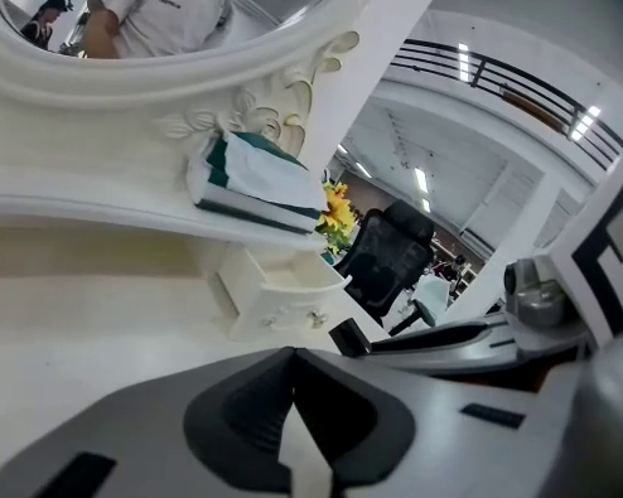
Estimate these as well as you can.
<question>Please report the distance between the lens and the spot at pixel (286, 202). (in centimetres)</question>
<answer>20.1 centimeters.</answer>
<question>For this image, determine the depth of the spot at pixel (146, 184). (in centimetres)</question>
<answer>13.9 centimeters.</answer>
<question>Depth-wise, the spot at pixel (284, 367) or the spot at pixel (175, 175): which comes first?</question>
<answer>The spot at pixel (284, 367).</answer>
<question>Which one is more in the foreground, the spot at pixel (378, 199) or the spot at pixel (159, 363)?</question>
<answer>The spot at pixel (159, 363).</answer>
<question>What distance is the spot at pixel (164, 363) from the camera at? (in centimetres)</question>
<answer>10.7 centimeters.</answer>
